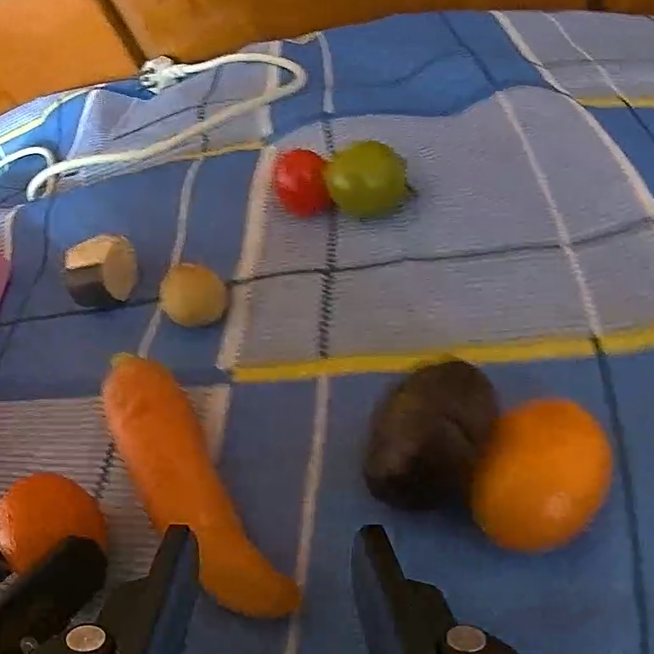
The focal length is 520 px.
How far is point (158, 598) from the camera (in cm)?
8.9
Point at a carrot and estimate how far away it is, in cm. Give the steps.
Location: (155, 429)
Edge pixels: (148, 515), (218, 475)
Size in pixels = √((218 - 148)² + (515 - 475)²) = 81 px
Actual size ≈ 2.3 cm
Depth = focal length × actual size / size in pixels = 520 × 2.3 / 81 = 14.8 cm
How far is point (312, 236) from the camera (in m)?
0.22
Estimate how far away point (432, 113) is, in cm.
23.2
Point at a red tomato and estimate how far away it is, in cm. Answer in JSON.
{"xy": [296, 175], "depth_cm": 20.8}
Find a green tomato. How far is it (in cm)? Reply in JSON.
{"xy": [367, 175], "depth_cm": 19.1}
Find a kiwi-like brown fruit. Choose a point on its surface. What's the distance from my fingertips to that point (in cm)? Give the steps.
Where the fingertips would meet: at (276, 542), depth ≈ 12.9 cm
Kiwi-like brown fruit: at (429, 429), depth ≈ 11.9 cm
Forward = object depth - fingertip depth = 11.9 - 12.9 = -1.0 cm
Right of the fingertips ≈ 3.6 cm
Down from the fingertips ≈ -2.9 cm
Distance = √(forward² + right² + down²) = √((-1.0)² + 3.6² + (-2.9)²) = 4.7 cm
